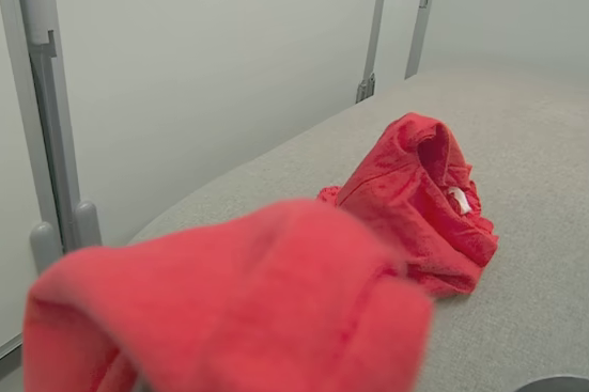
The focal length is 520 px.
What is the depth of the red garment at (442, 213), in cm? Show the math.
Actual span ≈ 13.8 cm
Endpoints: (370, 152), (492, 256)
Apparent span = √((492 - 370)² + (256 - 152)²) = 160 px
Distance from the camera = focal length × actual span / apparent span = 520 × 13.8 / 160 = 44.9 cm
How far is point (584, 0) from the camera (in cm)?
114.0
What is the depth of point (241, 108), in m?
1.08
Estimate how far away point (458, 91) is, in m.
0.96
